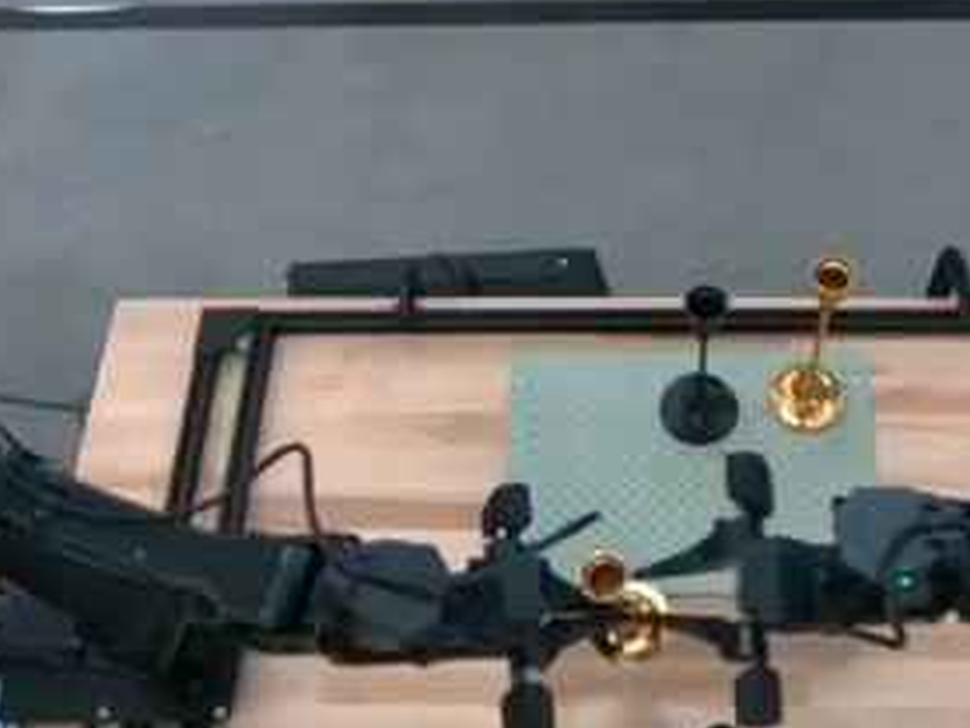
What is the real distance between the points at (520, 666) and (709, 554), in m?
0.151
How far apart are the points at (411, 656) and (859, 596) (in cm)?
30.2
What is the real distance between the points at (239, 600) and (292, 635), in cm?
4.9
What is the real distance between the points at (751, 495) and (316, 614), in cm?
29.7
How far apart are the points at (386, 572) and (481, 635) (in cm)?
8.6
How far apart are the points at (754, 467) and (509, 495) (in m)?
0.172
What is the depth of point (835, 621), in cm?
75.3
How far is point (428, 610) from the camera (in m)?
0.744
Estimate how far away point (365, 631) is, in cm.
68.1
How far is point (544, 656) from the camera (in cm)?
75.3
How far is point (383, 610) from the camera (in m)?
0.665
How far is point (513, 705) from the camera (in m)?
0.728
